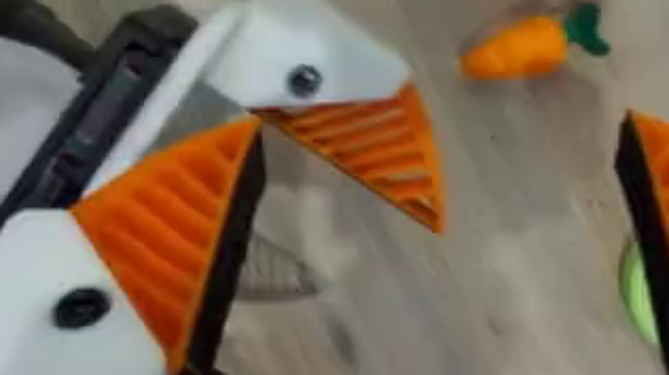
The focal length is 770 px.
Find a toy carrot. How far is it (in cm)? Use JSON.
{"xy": [521, 51], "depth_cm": 39.5}
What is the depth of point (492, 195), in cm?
43.4
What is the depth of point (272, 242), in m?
0.43
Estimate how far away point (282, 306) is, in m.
0.44
